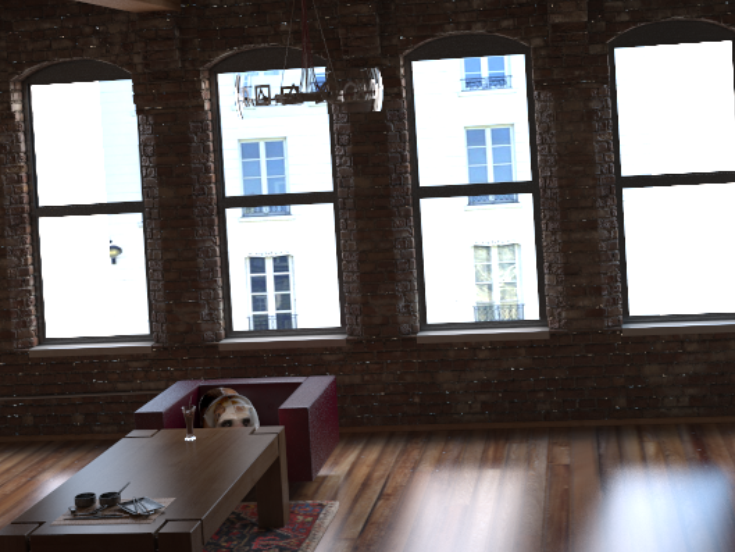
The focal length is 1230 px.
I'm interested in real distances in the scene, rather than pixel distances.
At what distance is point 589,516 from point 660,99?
3.19 meters

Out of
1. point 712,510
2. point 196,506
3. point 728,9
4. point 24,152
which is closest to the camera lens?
point 196,506

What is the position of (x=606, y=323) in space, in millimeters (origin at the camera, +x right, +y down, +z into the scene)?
(1693, 332, 8745)

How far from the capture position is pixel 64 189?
946cm

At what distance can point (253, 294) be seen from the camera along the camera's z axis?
30.5 ft

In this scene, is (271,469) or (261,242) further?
(261,242)

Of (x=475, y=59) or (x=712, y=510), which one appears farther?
(x=475, y=59)

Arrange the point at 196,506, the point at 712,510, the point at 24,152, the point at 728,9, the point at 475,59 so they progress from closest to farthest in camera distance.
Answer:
the point at 196,506 < the point at 712,510 < the point at 728,9 < the point at 475,59 < the point at 24,152

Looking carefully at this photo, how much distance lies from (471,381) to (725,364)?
179 cm

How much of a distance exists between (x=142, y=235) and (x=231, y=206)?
2.38 ft

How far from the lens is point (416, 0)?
338 inches

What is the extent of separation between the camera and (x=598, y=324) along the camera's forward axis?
8740 mm

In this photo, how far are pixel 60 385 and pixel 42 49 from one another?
2.51m

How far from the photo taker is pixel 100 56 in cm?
902

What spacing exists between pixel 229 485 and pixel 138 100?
384cm

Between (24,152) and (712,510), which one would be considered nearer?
(712,510)

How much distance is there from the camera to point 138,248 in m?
9.40

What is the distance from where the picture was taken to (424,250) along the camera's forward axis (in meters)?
9.05

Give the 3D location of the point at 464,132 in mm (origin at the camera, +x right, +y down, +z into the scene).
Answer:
(709, -1041, 8903)

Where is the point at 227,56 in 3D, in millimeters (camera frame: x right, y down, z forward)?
(-1036, -1615, 9001)

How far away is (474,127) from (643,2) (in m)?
1.51

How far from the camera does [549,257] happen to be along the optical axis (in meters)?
8.79

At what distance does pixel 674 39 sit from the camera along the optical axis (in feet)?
28.0
